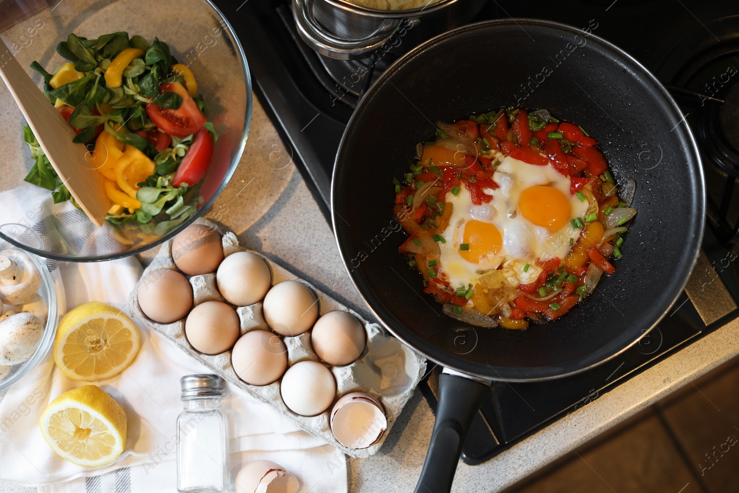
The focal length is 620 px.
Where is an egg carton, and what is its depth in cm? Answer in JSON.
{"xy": [358, 376], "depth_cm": 51.6}
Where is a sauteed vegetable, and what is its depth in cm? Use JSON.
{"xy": [511, 216], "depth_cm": 49.4}
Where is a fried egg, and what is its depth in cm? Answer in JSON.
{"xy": [510, 225], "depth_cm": 49.3}
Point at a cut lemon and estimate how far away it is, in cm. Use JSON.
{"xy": [85, 426], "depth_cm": 51.5}
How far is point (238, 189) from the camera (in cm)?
55.7
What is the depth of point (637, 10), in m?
0.496
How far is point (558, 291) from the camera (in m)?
0.493
